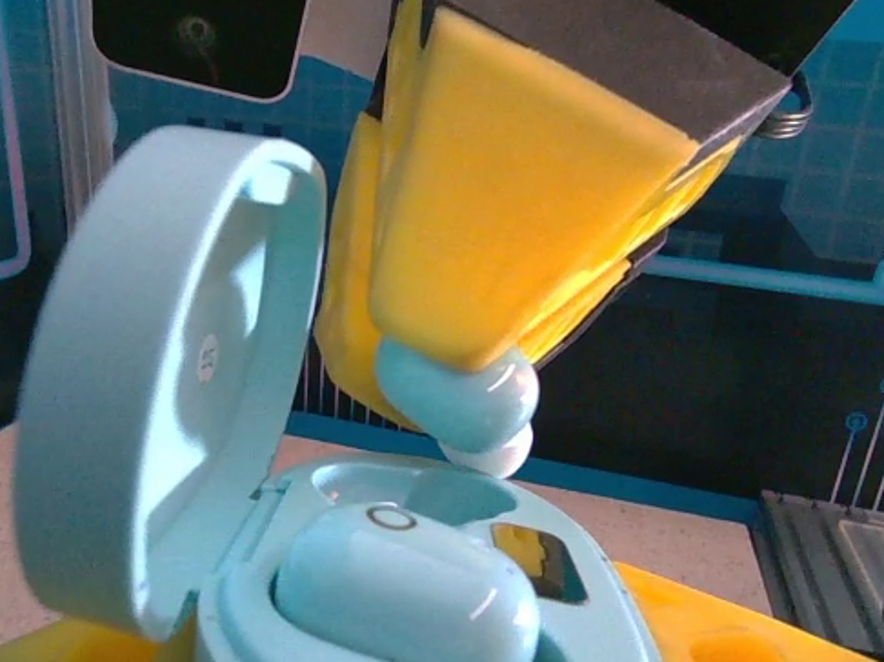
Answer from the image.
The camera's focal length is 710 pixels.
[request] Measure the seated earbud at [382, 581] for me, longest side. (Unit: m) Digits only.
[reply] 0.021
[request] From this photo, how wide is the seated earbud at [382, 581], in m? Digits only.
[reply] 0.012
